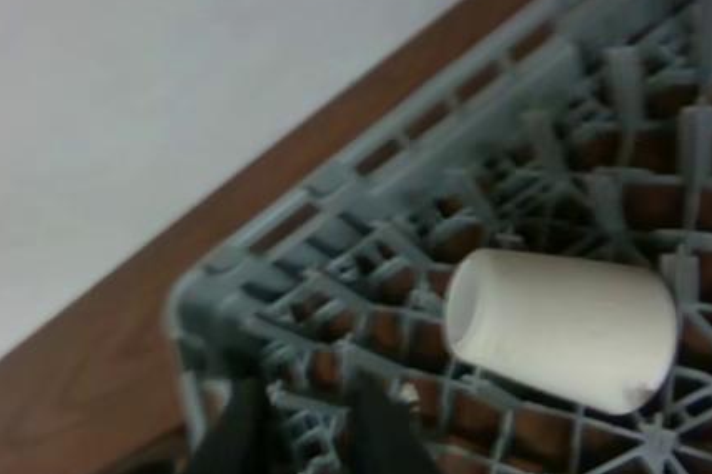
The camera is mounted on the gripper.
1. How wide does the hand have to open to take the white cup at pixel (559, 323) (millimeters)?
My estimate is 62 millimeters.
